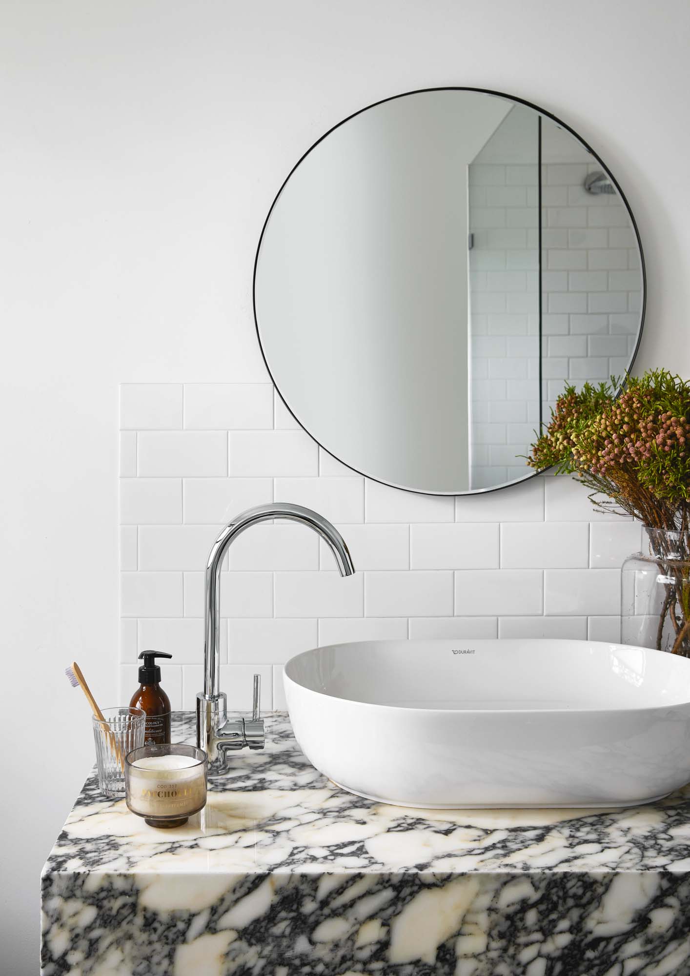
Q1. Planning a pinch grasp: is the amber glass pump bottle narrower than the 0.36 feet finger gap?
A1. yes

